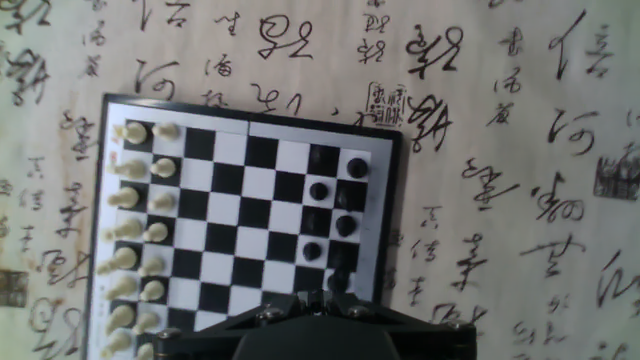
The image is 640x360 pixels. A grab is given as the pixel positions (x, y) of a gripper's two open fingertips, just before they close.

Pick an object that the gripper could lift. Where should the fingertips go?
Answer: [[99, 319], [141, 318]]

